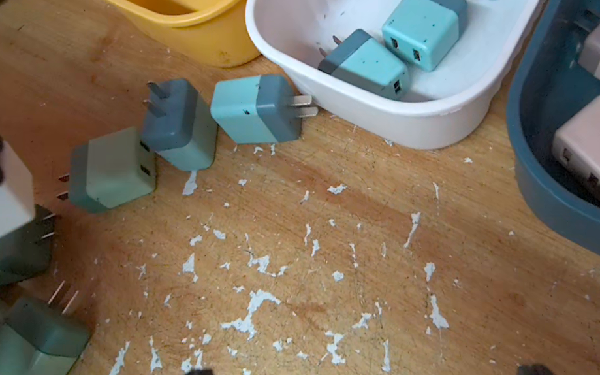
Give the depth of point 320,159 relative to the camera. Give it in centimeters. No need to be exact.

From the viewpoint of this photo, point 320,159 is 29 centimeters away.

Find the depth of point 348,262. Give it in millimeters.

Point 348,262 appears at a camera distance of 256 millimeters.

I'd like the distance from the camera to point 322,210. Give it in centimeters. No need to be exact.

The distance from the camera to point 322,210 is 27 centimeters.

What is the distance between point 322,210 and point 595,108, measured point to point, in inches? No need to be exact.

In the real scene, point 322,210 and point 595,108 are separated by 6 inches, point to point.

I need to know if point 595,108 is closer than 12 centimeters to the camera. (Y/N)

N.

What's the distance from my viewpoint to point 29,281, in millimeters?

From where the picture was taken, point 29,281 is about 321 millimeters away.

